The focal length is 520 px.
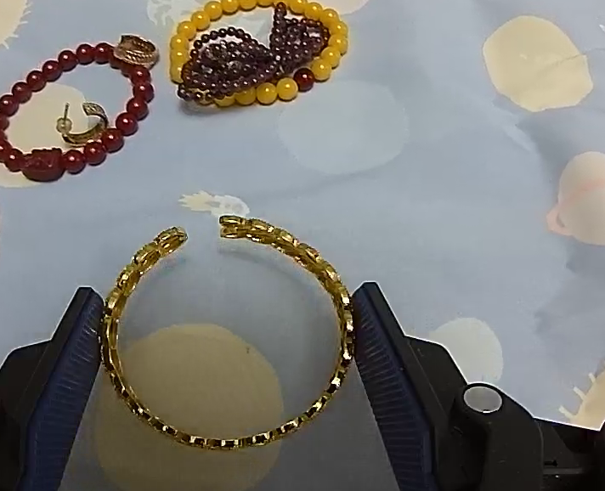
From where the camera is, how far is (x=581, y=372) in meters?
0.138

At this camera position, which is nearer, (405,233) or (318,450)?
(318,450)

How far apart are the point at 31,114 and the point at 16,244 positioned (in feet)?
0.181

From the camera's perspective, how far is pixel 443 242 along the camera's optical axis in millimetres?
158

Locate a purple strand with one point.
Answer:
(251,57)

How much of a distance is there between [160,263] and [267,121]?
6.0 centimetres

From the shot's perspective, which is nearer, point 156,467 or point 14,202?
point 156,467

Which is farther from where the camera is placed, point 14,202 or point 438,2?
point 438,2

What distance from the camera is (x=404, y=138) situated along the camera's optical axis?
17.2cm

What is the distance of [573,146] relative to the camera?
0.169m

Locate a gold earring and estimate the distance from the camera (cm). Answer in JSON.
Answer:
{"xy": [81, 125], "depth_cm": 17.4}

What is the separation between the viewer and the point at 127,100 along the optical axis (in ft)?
0.586

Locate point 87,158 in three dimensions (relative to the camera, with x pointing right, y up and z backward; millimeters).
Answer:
(-72, 28, -165)

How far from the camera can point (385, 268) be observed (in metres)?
0.155

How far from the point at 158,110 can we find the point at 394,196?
87mm

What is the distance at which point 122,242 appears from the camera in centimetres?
15.7

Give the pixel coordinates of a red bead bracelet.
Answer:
(43,165)

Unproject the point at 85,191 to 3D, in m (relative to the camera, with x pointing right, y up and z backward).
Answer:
(-0.072, 0.017, -0.163)

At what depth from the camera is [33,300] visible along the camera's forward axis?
5.82 inches

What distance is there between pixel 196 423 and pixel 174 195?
0.071 metres

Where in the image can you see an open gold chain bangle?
[226,439]
